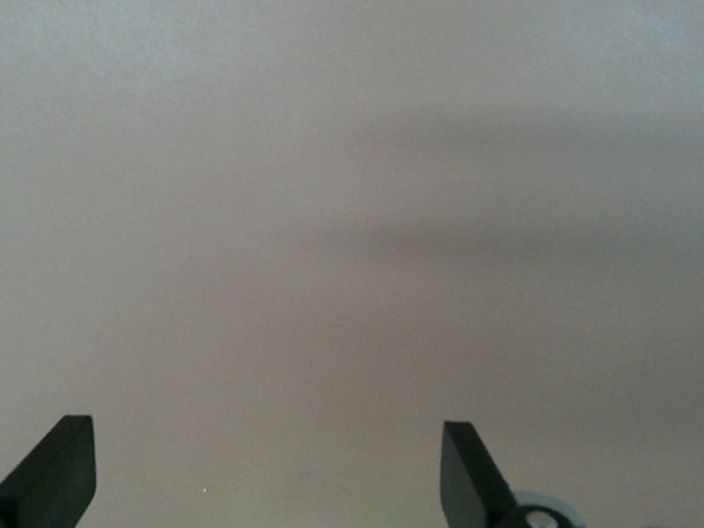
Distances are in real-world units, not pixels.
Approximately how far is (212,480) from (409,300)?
1.009 ft

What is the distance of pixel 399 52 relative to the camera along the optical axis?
542mm

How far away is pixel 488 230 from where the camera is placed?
1.971ft

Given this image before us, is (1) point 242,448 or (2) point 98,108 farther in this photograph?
(1) point 242,448

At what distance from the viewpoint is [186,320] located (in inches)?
24.11

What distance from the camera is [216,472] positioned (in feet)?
2.202

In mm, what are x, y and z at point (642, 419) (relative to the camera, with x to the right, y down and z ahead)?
(315, 168, 675)

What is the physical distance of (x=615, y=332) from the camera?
0.642m

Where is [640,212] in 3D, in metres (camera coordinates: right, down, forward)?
(0.285, -0.052, 0.603)

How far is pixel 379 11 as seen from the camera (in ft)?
1.738

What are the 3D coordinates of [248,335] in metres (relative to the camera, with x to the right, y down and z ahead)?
(-0.110, 0.075, 0.621)

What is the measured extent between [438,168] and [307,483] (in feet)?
1.252

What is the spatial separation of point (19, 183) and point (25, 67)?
0.113m

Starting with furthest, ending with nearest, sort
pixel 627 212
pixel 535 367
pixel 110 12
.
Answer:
pixel 535 367 > pixel 627 212 > pixel 110 12

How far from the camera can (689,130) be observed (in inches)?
22.86

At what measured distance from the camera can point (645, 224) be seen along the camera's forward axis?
1.994ft

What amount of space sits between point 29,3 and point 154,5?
0.382 feet

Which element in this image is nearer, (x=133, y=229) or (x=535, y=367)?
(x=133, y=229)

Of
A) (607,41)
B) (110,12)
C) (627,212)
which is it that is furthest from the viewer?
(627,212)

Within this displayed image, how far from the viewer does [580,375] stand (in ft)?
2.150

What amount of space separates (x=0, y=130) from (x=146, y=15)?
18.4 cm

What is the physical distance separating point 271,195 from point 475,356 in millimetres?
275

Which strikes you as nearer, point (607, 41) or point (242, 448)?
point (607, 41)
